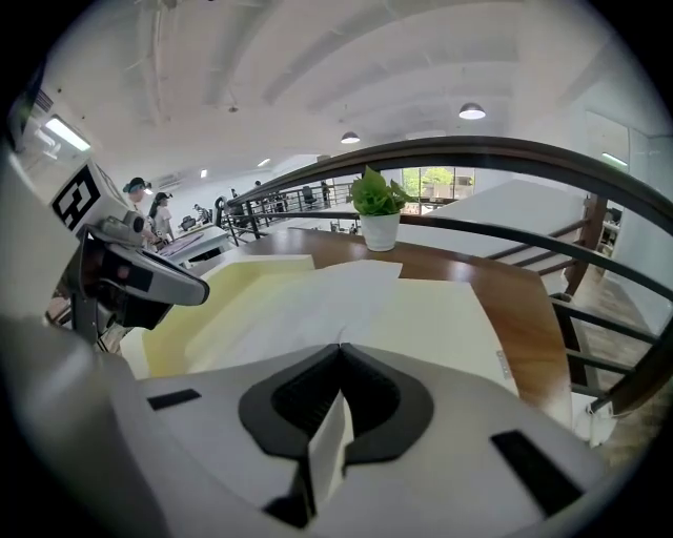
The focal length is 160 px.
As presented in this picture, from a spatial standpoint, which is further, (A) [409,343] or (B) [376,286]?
(B) [376,286]

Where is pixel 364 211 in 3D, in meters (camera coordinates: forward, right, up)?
(0.379, 0.060, 0.138)

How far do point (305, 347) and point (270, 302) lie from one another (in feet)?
0.437

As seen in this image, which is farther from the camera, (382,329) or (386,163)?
(386,163)

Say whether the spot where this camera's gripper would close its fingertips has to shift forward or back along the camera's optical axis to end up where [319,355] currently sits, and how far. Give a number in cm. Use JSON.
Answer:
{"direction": "back", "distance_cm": 1.9}

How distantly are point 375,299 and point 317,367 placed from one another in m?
0.178

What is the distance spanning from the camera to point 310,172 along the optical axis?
2.091 ft

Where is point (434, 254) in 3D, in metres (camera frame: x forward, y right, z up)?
(0.356, 0.231, 0.031)

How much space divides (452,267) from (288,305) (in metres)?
0.334

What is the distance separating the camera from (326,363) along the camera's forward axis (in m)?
0.084

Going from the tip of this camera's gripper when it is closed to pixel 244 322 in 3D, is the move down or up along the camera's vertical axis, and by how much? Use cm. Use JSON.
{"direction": "down", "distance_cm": 3.8}

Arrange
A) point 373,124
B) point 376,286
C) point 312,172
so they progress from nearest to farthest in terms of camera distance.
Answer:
point 376,286
point 312,172
point 373,124

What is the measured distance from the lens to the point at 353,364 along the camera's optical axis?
8.4cm

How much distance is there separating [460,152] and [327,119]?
516.7 cm

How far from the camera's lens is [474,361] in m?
0.128

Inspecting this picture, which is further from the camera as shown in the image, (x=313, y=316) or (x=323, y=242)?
(x=323, y=242)

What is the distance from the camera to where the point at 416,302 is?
0.225m

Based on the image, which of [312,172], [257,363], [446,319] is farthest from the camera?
[312,172]

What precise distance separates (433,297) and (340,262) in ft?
0.741

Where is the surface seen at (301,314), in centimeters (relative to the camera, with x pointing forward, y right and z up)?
(22.9, -5.8, -7.0)

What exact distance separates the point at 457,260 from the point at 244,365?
44.3 cm

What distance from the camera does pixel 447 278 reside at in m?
0.268

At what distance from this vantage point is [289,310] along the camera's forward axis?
0.794 feet

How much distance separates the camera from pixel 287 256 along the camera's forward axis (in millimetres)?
312

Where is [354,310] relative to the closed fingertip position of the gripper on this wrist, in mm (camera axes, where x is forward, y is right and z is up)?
(115, 28, -8)

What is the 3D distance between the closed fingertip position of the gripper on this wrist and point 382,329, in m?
0.109

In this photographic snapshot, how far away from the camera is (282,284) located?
12.59 inches
